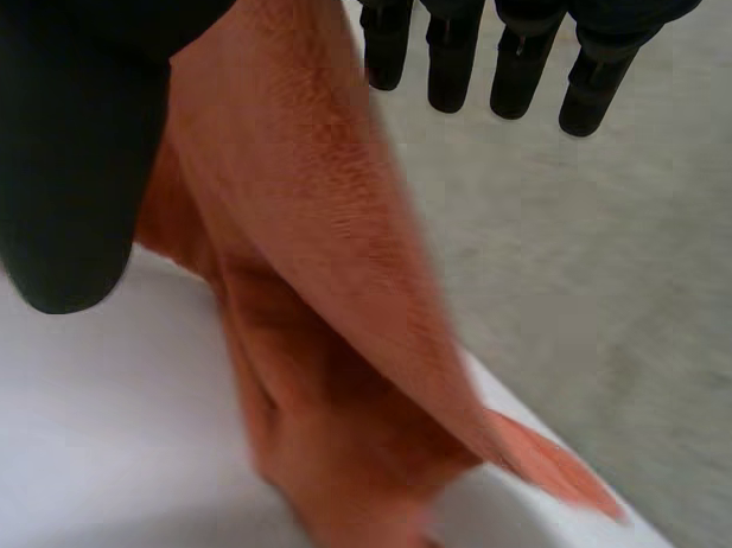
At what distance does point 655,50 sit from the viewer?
52.0 cm

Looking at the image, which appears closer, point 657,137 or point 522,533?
point 522,533

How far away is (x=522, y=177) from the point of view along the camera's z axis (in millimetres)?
601

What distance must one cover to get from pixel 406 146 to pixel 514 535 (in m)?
0.58

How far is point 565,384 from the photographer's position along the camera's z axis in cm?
52.6

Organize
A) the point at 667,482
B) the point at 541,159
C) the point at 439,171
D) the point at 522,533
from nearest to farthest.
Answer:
the point at 522,533 < the point at 667,482 < the point at 541,159 < the point at 439,171

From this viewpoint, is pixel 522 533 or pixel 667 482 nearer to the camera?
pixel 522 533

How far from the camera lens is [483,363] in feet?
1.96

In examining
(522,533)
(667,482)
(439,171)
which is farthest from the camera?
(439,171)

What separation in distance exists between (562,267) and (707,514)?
0.27m

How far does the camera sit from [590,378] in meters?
0.51

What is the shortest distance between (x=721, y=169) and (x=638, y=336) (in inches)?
7.28

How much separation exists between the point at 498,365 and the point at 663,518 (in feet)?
0.72

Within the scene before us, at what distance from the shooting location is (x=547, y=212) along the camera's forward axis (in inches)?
22.51

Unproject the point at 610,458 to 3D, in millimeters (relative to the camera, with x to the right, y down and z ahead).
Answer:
(255, 193, 485)

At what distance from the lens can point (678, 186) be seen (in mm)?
484

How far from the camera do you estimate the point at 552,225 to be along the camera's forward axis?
0.57 metres

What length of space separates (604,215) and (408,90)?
1.261 ft

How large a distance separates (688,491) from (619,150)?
359mm

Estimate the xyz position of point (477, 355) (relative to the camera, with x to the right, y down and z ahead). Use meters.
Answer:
(0.144, 0.105, 0.603)

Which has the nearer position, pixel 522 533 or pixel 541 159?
pixel 522 533

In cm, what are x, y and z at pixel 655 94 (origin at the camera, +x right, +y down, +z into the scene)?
(32.1, -19.9, 51.3)

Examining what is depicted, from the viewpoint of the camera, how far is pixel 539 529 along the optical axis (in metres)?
0.32
